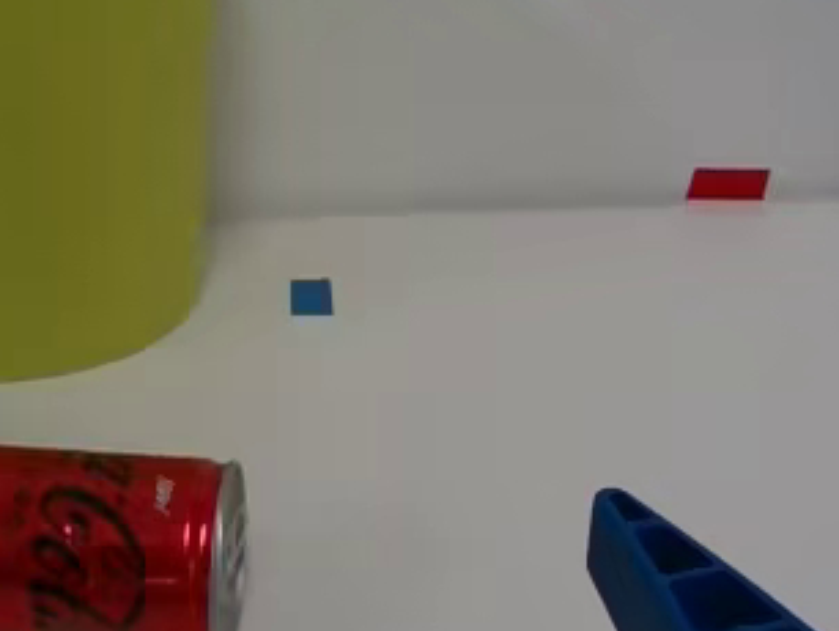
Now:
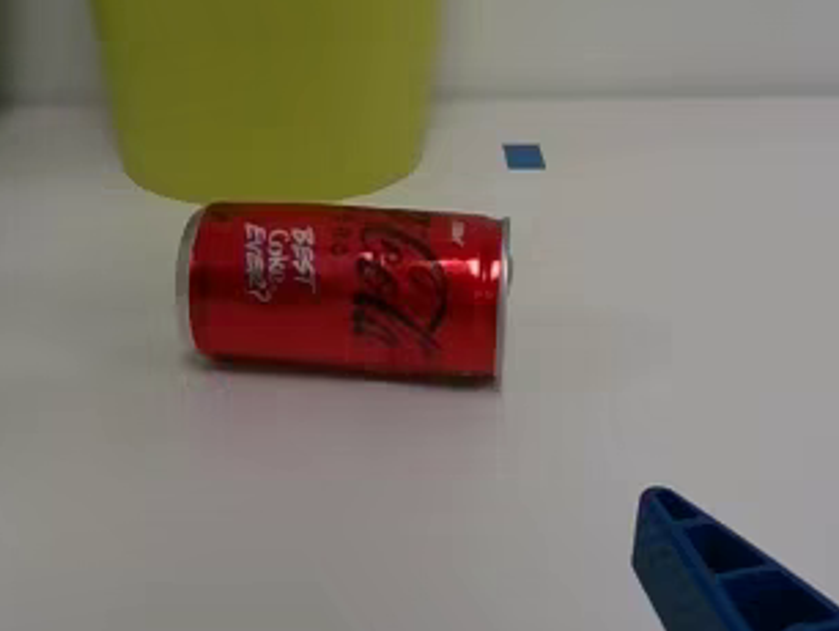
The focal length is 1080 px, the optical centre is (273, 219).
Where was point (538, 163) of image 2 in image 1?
[325, 306]
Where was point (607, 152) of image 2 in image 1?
[403, 288]
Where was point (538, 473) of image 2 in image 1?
out of view
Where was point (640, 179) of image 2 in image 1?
[434, 328]
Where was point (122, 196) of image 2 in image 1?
out of view
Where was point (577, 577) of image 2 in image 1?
out of view
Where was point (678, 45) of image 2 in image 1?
[486, 153]
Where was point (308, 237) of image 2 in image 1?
out of view
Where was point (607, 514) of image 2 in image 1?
out of view
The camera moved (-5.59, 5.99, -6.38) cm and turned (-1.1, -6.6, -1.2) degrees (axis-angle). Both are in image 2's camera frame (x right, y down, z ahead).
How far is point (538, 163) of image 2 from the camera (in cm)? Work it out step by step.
In image 1: (325, 306)
Lens distortion: small
With the camera's turn undone = (325, 306) rotated by (1.1, 6.6, 1.2) degrees = (449, 288)
Disparity in y = 288 − 163 = 125 px
Pixels from centre = 288 − 219 = 69 px
Depth = (focal length × move down − pixels from centre × move ahead) ÷ disparity = (1080 × 5.99 − 69 × (-6.38)) ÷ 125 = (6469.2 − (-440.22)) ÷ 125 = 6909.42 ÷ 125 = 55.3 cm
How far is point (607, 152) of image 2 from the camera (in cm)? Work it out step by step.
In image 1: (403, 288)
Lens distortion: small
With the camera's turn undone = (403, 288) rotated by (1.1, 6.6, 1.2) degrees = (530, 272)
Disparity in y = 272 − 152 = 120 px
Pixels from centre = 272 − 219 = 53 px
Depth = (focal length × move down − pixels from centre × move ahead) ÷ disparity = (1080 × 5.99 − 53 × (-6.38)) ÷ 120 = (6469.2 − (-338.14)) ÷ 120 = 6807.34 ÷ 120 = 56.7 cm
